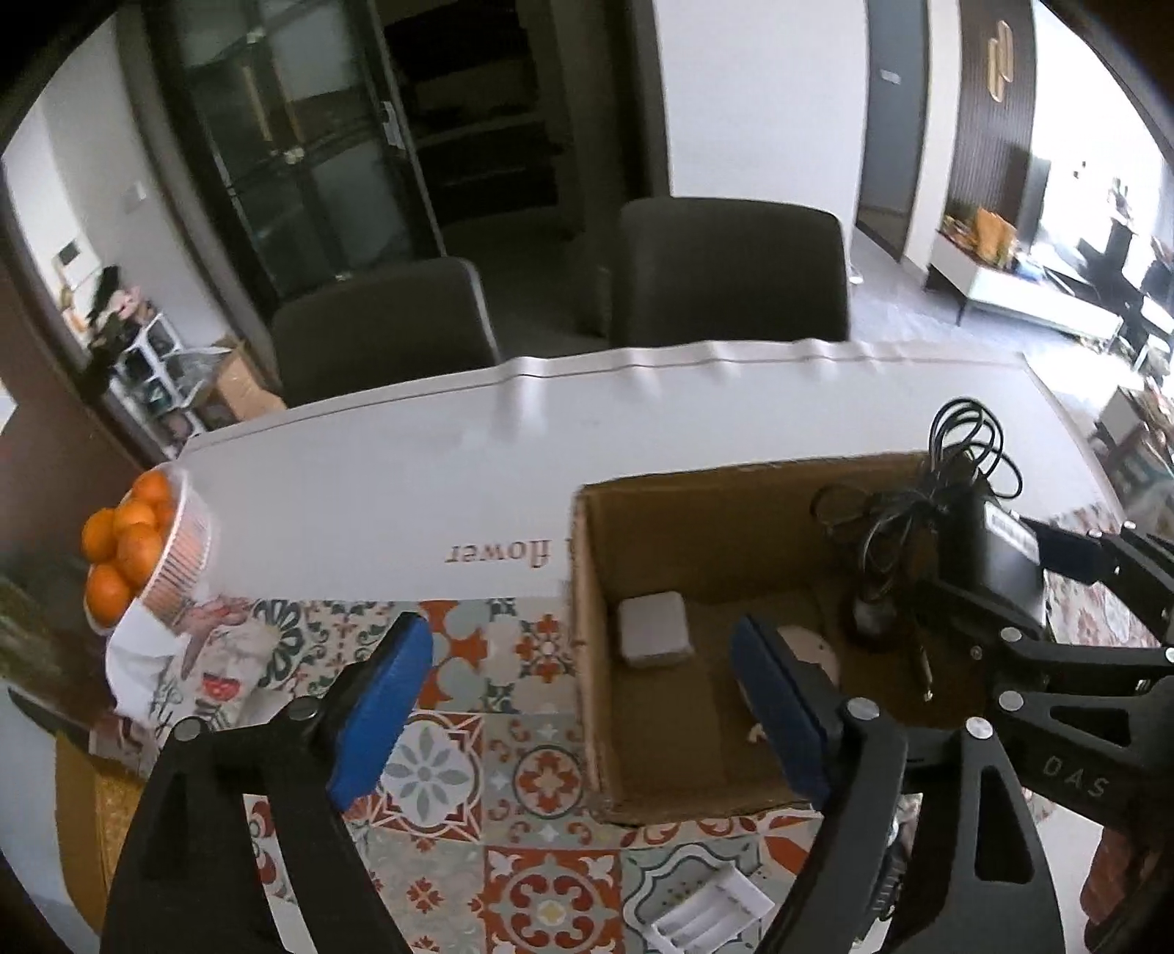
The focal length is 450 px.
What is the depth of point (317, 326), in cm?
54.1
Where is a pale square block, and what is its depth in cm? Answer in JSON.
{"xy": [654, 632], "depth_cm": 28.0}
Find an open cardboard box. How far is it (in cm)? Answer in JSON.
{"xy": [588, 661], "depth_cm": 16.8}
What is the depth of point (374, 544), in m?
0.398
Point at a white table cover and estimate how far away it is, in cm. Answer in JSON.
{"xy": [441, 455], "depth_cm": 45.3}
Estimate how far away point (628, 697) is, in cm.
28.3
